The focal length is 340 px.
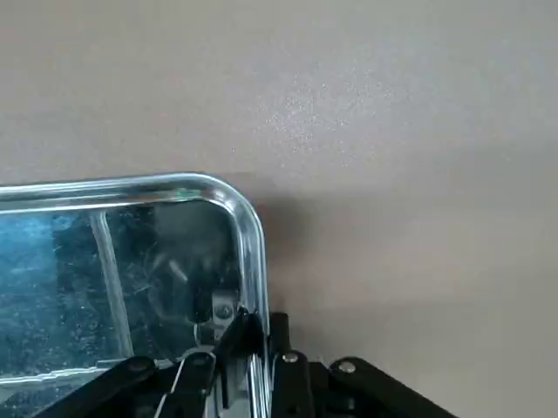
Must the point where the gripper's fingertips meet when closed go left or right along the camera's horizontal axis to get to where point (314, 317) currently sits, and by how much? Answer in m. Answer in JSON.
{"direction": "right", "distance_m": 0.024}

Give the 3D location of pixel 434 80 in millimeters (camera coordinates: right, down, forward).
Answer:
(66, -56, 144)

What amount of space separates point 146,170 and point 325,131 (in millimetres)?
79

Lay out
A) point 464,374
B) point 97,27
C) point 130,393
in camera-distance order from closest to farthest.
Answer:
1. point 130,393
2. point 97,27
3. point 464,374

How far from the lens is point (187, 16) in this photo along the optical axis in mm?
139

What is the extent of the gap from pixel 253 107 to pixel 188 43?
0.037 m

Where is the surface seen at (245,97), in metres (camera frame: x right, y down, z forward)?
(-0.015, -0.048, 0.143)

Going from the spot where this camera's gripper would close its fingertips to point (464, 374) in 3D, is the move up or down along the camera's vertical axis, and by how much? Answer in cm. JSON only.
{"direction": "down", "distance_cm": 2.4}

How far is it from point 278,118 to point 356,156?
0.123 feet

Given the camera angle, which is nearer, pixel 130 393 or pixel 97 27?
pixel 130 393

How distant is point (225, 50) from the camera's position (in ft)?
0.462

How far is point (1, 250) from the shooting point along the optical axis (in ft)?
0.479

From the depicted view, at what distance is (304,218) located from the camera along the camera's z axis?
5.91 inches

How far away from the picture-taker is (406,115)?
0.146m

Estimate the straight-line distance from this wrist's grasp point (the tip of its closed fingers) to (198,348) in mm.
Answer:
31

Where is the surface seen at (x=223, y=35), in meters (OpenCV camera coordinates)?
(-0.024, -0.073, 0.140)

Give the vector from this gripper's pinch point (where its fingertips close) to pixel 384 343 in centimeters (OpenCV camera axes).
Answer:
(5.7, 0.8, 0.2)

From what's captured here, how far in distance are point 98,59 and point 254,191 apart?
3.35 inches

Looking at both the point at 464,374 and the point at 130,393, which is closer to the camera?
the point at 130,393

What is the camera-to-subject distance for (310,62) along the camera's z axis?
14.2 cm

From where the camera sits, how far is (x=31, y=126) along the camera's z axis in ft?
0.467

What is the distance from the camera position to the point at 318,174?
0.485ft

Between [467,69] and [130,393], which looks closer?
[130,393]

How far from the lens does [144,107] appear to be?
14.3 cm

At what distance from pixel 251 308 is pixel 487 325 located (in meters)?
0.112

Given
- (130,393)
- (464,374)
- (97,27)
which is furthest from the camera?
(464,374)

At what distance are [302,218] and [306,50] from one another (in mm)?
71
